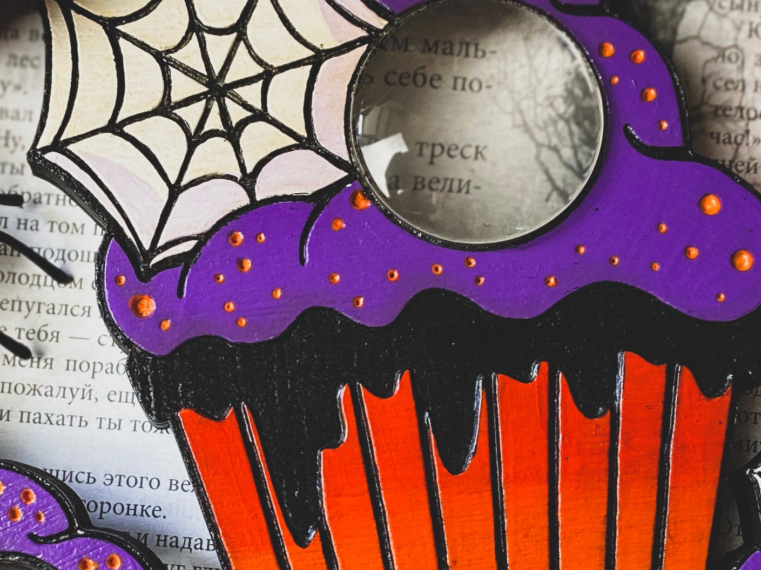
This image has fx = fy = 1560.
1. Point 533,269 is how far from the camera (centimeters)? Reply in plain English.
In camera coordinates, point 533,269 has a depth of 19.5 cm.
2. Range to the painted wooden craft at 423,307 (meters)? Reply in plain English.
The painted wooden craft at 423,307 has a depth from the camera of 0.195 m.
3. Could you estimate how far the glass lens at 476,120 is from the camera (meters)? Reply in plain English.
The glass lens at 476,120 sits 0.203 m from the camera.
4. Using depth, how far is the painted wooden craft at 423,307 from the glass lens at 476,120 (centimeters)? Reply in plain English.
As the crow flies, the painted wooden craft at 423,307 to the glass lens at 476,120 is 2.7 cm.
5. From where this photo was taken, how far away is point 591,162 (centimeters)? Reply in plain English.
In camera coordinates, point 591,162 has a depth of 20.1 cm.
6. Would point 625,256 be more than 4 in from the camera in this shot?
yep
